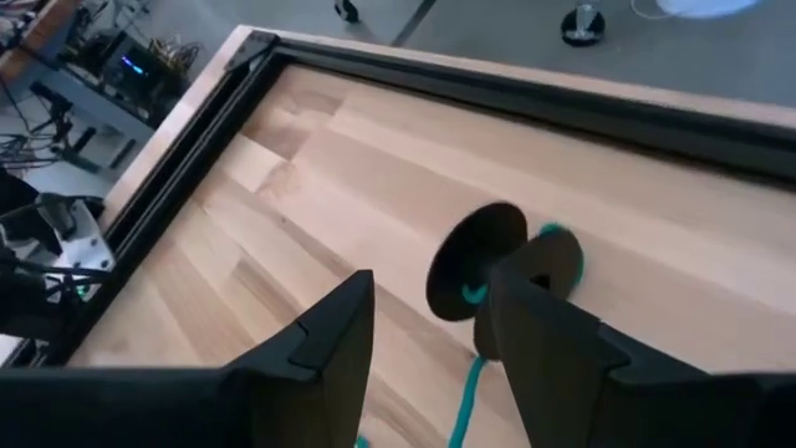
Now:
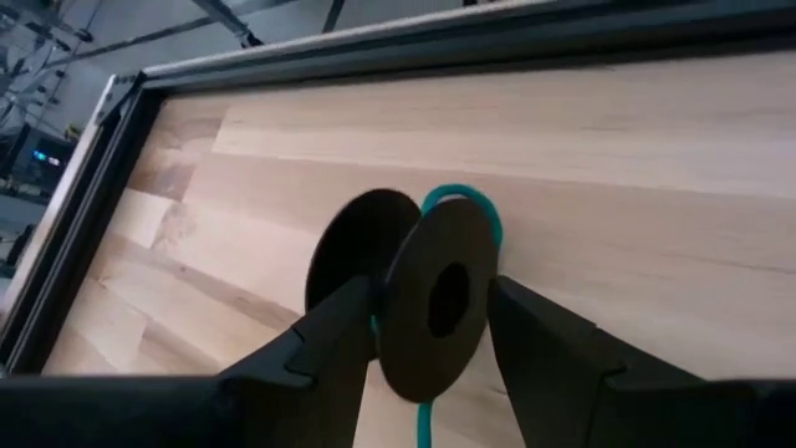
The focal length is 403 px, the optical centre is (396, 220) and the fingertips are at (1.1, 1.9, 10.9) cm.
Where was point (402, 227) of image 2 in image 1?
[512, 239]
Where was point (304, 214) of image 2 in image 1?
[405, 209]
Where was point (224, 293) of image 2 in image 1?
[318, 251]
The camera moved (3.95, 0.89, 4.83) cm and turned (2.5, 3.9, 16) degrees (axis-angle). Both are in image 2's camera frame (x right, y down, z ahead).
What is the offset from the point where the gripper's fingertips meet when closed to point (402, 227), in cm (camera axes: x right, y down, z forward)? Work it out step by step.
In image 1: (512, 239)
Lens distortion: small
Corrected for the turn = (512, 239) rotated by (-2.5, -3.9, -16) degrees = (486, 227)
Parallax in x = 486 - 402 = 84 px
Pixels from centre = 486 - 396 = 90 px
Depth = (focal length * move right - pixels from centre * move ahead) / parallax = (403 * 3.95 - 90 * 4.83) / 84 = (1591.85 - 434.7) / 84 = 1157.15 / 84 = 13.8 cm
Right of the camera = (x - centre x) * depth / focal length = (402 - 396) * 13.8 / 403 = 0.2 cm
Down from the camera = (y - centre y) * depth / focal length = (227 - 220) * 13.8 / 403 = 0.2 cm
Offset = (right, down, depth) - fingertips = (0.2, 0.2, 13.8) - (1.1, 1.9, 10.9) = (-0.9, -1.7, 2.9) cm
Between the fingers? no
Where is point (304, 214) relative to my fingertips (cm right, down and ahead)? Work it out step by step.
In image 1: (405, 209)
Lens distortion: small
Corrected for the turn = (405, 209) rotated by (-2.5, -3.9, -16) degrees = (377, 228)
Parallax in x = 377 - 304 = 73 px
Pixels from centre = 377 - 396 = -19 px
Depth = (focal length * move right - pixels from centre * move ahead) / parallax = (403 * 3.95 - (-19) * 4.83) / 73 = (1591.85 - (-91.77)) / 73 = 1683.62 / 73 = 23.1 cm
Right of the camera = (x - centre x) * depth / focal length = (304 - 396) * 23.1 / 403 = -5.3 cm
Down from the camera = (y - centre y) * depth / focal length = (214 - 220) * 23.1 / 403 = -0.3 cm
Offset = (right, down, depth) - fingertips = (-5.3, -0.3, 23.1) - (1.1, 1.9, 10.9) = (-6.4, -2.2, 12.2) cm
Between the fingers? no
